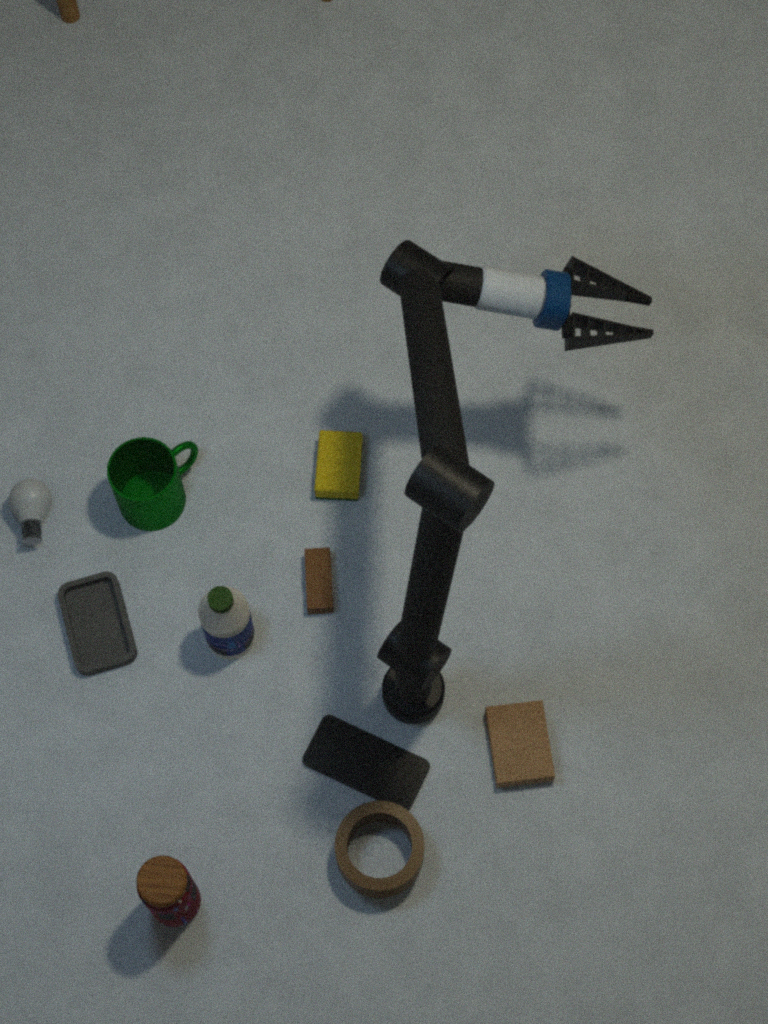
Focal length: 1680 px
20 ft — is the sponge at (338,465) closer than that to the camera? yes
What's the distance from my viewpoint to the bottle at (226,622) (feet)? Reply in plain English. I'd say 6.5 ft.
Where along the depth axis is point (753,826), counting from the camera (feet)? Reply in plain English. 6.6 ft from the camera.
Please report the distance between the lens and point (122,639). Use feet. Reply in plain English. Close to 6.9 ft.
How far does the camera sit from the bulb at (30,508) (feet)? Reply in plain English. Depth: 6.9 ft.
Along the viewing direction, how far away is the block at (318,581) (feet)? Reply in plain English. The block at (318,581) sits about 6.9 ft away.
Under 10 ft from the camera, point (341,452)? yes
